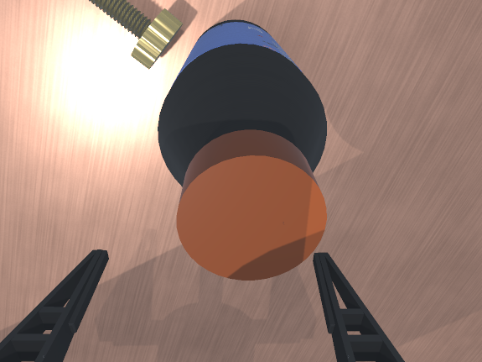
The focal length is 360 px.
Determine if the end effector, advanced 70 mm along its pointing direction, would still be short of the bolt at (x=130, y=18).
yes

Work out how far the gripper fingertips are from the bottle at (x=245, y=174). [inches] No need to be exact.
3 in

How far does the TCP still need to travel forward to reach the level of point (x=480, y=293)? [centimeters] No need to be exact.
10 cm

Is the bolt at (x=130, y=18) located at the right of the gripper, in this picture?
no

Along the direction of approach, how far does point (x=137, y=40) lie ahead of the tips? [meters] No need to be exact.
0.10 m

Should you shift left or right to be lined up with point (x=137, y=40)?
left

